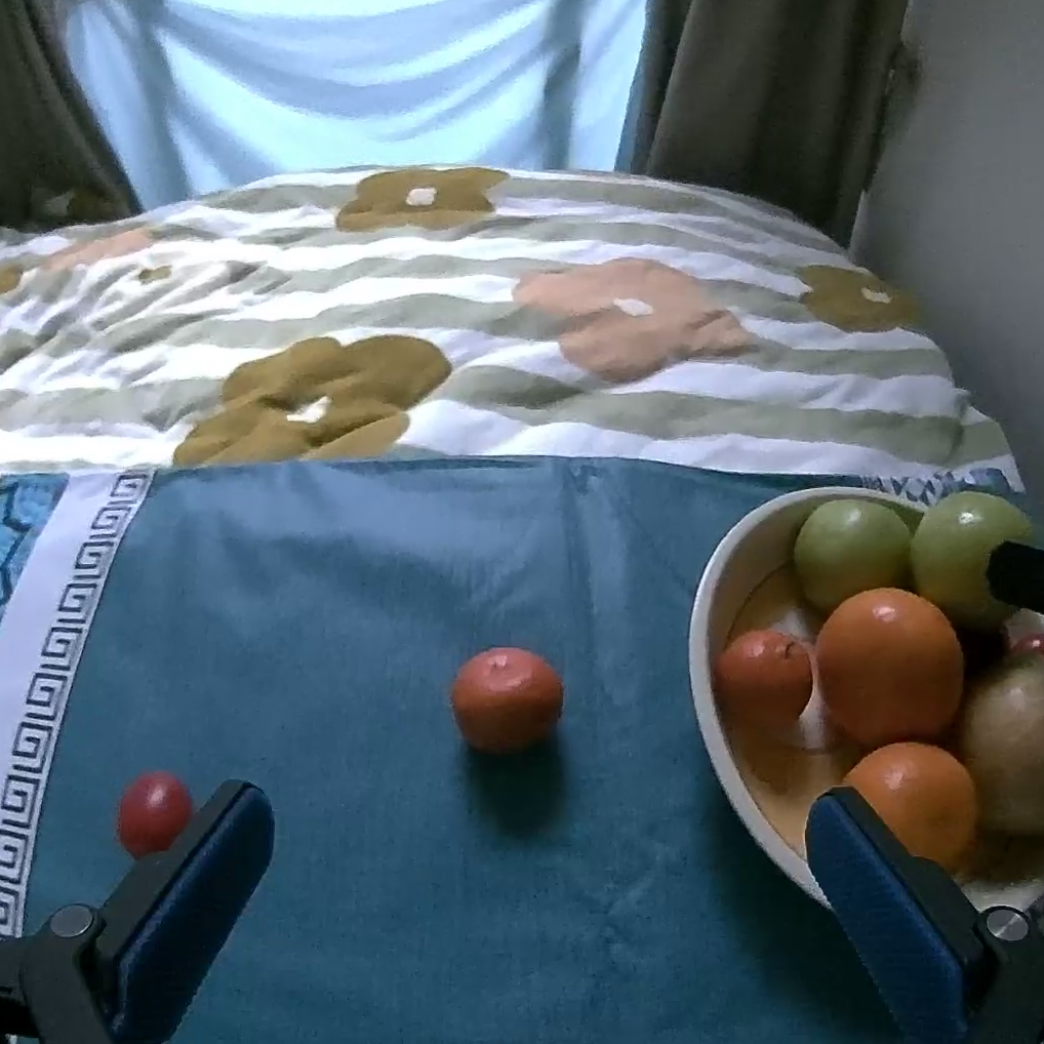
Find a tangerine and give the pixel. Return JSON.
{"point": [508, 699]}
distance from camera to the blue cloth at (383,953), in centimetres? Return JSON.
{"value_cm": 18.2}
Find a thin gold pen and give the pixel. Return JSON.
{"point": null}
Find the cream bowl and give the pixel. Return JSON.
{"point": [716, 636]}
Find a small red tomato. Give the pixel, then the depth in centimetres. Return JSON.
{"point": [152, 811], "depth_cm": 17.7}
